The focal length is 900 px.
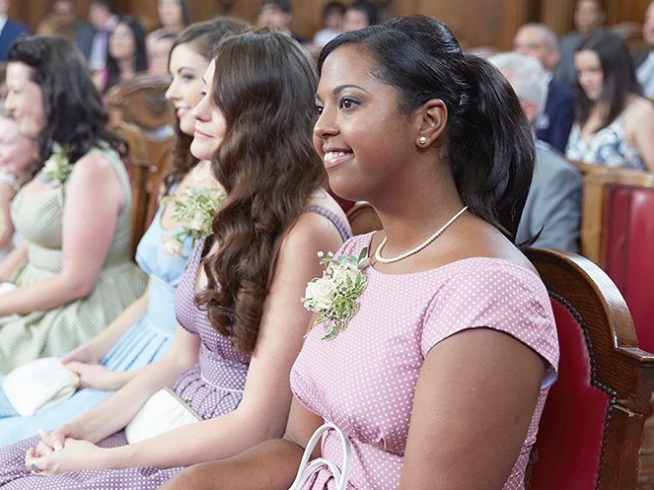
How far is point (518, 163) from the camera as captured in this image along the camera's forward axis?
1.33m

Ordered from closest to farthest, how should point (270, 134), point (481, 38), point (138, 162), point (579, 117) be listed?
1. point (270, 134)
2. point (138, 162)
3. point (579, 117)
4. point (481, 38)

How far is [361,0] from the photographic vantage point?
8368 millimetres

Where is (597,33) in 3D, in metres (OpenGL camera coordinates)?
(1.33, 1.05, -4.53)

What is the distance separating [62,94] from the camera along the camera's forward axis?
8.98 ft

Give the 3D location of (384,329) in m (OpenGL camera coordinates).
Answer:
(0.08, -0.12, -1.29)

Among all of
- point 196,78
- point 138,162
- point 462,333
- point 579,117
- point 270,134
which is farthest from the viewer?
point 579,117

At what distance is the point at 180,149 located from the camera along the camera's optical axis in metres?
2.45

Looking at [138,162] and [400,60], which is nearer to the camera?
[400,60]

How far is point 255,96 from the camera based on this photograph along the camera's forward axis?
1.79m

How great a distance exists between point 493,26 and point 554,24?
0.86 metres

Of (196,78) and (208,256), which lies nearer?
(208,256)

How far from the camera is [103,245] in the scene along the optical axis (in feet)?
8.54

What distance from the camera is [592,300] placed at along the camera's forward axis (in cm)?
134

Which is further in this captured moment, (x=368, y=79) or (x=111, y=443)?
(x=111, y=443)

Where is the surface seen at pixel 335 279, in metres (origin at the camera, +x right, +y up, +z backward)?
(0.01, -0.05, -1.38)

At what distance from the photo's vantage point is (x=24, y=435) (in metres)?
2.04

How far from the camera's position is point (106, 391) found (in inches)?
85.7

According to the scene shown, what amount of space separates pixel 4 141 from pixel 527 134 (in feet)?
6.83

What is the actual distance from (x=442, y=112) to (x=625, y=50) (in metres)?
3.36

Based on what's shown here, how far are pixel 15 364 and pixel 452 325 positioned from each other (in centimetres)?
172

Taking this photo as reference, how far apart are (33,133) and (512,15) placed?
279 inches

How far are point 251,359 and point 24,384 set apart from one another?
752 mm
